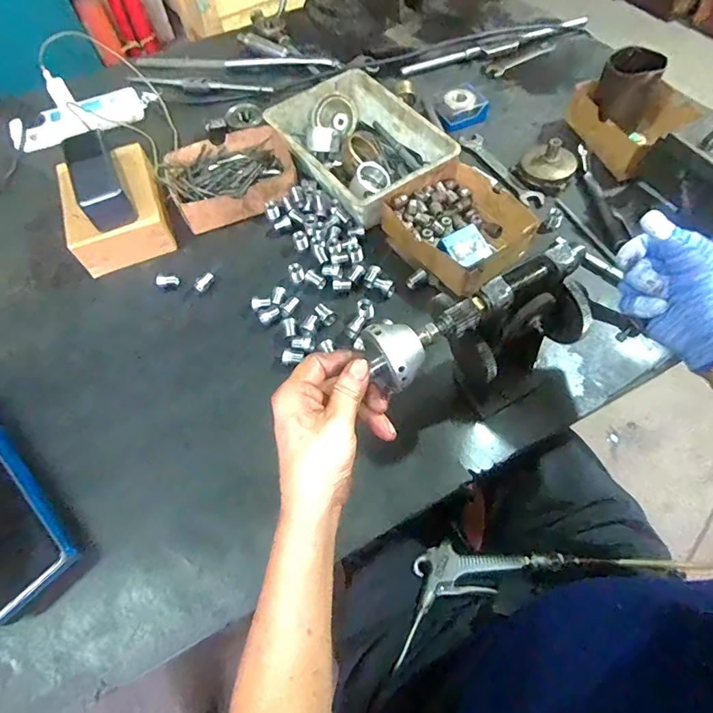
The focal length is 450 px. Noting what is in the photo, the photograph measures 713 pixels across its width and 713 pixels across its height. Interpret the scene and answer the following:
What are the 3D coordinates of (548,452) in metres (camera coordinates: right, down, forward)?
(0.245, 0.122, 0.578)

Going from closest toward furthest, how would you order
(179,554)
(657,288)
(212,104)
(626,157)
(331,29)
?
(657,288)
(179,554)
(626,157)
(212,104)
(331,29)

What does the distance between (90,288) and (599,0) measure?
8.681ft

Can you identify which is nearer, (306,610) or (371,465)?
(306,610)

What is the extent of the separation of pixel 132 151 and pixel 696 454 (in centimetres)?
125.6

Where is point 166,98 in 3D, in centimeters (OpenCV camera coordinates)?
(-34.9, -47.3, 83.1)

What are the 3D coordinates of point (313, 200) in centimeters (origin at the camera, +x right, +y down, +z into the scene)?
(-6.1, -22.0, 63.9)

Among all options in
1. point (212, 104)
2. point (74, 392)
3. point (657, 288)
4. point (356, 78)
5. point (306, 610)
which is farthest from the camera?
point (212, 104)

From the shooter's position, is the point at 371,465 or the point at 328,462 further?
the point at 371,465

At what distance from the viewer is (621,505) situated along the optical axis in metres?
0.549

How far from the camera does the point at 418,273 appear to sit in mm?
570

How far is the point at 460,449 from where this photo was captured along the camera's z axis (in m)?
0.467

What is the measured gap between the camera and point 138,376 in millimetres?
524

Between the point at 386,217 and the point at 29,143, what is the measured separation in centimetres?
61.4

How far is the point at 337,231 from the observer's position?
2.004 ft

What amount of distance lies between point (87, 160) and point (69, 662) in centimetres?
54.9

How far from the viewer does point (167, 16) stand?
194.0 cm

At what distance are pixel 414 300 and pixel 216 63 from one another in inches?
25.57

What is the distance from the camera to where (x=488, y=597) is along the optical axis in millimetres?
495

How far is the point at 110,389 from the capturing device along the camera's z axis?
0.508 metres

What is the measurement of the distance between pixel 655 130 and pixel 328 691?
87.8 centimetres

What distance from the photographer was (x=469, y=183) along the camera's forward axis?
613 millimetres

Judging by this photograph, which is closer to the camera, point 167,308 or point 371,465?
point 371,465
